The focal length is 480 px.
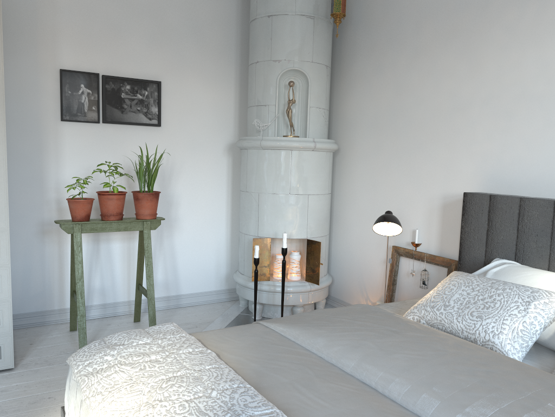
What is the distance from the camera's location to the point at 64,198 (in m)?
3.34

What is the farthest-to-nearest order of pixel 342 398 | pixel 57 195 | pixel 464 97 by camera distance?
pixel 57 195 → pixel 464 97 → pixel 342 398

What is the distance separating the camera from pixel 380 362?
4.73 feet

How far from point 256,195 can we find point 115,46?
1.45 meters

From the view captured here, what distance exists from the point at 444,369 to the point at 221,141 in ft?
9.43

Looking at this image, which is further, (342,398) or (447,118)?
(447,118)

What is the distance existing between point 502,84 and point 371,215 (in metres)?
1.28

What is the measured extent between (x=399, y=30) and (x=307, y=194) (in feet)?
4.14

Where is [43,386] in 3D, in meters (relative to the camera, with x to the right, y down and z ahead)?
(-1.20, 0.86, 2.46)

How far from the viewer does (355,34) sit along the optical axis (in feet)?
11.8

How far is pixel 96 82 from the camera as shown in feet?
11.0

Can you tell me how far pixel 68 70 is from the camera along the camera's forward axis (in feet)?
10.6

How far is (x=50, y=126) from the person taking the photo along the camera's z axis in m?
3.24

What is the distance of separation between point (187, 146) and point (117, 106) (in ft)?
1.92

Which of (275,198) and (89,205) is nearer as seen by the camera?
(89,205)

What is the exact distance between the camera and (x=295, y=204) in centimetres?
341

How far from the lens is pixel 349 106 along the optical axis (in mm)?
3693

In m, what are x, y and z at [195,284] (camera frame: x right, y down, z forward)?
(-0.67, 0.55, 3.92)

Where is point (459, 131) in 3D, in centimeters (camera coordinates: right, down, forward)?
(107, -51, 283)

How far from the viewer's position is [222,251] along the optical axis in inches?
158

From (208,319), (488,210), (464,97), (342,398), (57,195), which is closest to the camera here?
(342,398)

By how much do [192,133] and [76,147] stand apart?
86 cm

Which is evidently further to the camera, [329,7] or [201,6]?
[201,6]
